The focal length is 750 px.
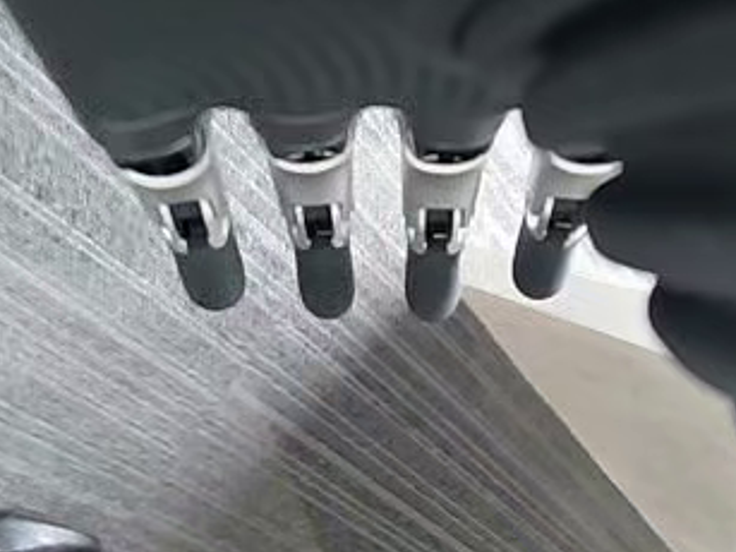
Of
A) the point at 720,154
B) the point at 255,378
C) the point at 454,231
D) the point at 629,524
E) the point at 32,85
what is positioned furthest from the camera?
the point at 629,524

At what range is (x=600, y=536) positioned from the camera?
1112 millimetres

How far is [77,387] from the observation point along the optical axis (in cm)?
64.9

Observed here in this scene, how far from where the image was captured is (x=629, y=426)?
2.687 feet

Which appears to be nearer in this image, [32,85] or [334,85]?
[334,85]

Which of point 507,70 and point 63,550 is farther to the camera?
point 63,550

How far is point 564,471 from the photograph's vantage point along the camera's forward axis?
3.329ft

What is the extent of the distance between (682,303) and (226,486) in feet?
2.393

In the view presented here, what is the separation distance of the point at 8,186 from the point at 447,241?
0.495m

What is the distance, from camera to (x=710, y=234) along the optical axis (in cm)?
6.2

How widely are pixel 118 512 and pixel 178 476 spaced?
62 mm

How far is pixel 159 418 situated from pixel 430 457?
13.16 inches

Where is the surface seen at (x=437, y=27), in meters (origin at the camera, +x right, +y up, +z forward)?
(0.006, 0.022, 0.071)

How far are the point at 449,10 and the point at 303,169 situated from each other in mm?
97

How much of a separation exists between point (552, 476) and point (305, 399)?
428 millimetres

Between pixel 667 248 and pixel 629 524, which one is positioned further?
pixel 629 524

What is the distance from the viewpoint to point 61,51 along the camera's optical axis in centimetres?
8.6

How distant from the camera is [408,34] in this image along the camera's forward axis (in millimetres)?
74

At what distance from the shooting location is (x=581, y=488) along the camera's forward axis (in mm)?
1047

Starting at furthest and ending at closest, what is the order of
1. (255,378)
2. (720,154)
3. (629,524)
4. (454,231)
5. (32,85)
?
(629,524) > (255,378) > (32,85) > (454,231) > (720,154)

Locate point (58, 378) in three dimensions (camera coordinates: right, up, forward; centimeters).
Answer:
(-25.5, -8.7, 63.8)

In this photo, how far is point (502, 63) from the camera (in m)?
0.070

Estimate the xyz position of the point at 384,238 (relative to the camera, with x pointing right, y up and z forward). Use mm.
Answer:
(18, 35, 763)
